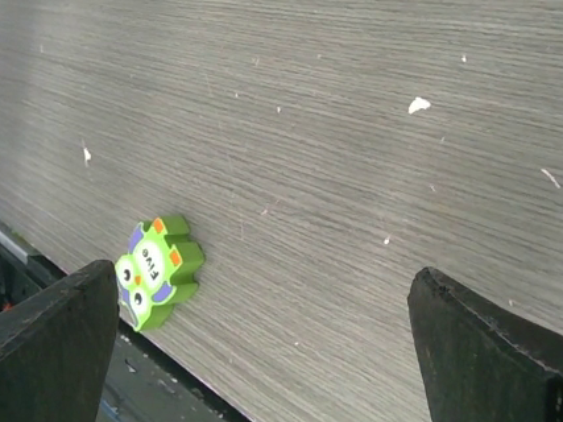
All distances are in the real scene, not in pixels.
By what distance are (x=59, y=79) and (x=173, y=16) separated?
0.151 meters

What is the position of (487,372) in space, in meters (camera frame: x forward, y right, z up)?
(0.097, 0.035, -0.027)

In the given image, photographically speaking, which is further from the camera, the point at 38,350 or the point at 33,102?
the point at 33,102

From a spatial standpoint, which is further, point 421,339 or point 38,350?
point 421,339

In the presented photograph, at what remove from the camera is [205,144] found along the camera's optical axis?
34.7 centimetres

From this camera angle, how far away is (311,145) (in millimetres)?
293

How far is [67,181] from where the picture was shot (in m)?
0.458

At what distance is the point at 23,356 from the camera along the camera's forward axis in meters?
0.091

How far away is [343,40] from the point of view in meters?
0.279

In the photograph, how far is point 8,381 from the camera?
0.087 metres

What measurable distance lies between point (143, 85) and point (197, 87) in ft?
0.190

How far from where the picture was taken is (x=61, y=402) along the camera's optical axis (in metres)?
0.108

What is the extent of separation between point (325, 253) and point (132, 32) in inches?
8.72

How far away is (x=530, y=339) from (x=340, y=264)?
0.621ft

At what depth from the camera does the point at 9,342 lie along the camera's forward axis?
0.089 metres

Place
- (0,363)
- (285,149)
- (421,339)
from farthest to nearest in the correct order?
(285,149)
(421,339)
(0,363)

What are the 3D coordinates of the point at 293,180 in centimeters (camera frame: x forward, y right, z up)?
(30.1, 0.6, 1.6)

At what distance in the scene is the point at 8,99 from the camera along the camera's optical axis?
1.735 ft

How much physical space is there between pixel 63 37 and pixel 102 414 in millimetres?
298

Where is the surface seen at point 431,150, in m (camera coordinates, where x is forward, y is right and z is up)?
(0.249, 0.065, 0.026)

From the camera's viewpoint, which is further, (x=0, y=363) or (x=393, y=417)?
(x=393, y=417)

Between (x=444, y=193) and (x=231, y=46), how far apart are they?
15.7 centimetres

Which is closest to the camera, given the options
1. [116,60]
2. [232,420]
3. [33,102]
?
[232,420]
